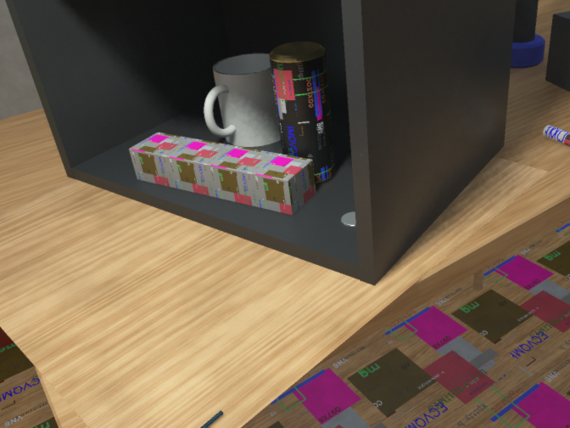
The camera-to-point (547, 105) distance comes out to 74 cm.
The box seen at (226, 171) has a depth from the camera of 57 cm.
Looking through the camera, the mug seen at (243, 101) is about 67 cm away.
